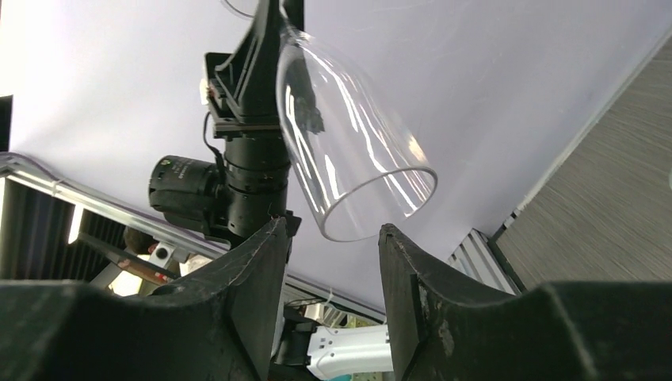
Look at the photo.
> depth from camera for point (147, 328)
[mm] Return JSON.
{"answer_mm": 47}
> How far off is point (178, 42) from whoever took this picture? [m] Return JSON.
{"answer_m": 0.573}
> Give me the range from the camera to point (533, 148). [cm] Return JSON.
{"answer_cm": 65.0}
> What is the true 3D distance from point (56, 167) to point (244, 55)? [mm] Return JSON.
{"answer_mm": 646}
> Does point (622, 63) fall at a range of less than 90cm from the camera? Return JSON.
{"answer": true}
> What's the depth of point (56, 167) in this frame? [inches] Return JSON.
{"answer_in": 26.4}
